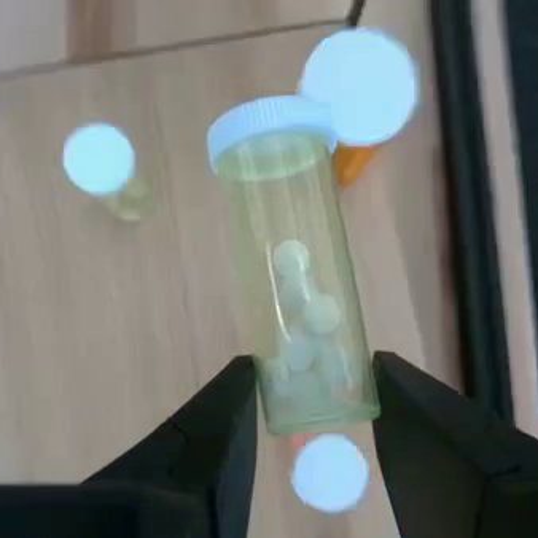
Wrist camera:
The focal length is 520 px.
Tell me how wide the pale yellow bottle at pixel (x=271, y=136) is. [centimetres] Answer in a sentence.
From the image, the width of the pale yellow bottle at pixel (x=271, y=136) is estimated at 2.3 centimetres.

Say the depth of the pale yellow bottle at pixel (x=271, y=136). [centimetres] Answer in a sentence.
From where the picture was taken, the pale yellow bottle at pixel (x=271, y=136) is about 10.1 centimetres away.

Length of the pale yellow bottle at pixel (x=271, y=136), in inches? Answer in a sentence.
The true length of the pale yellow bottle at pixel (x=271, y=136), not its pixel size, is 2.5 inches.

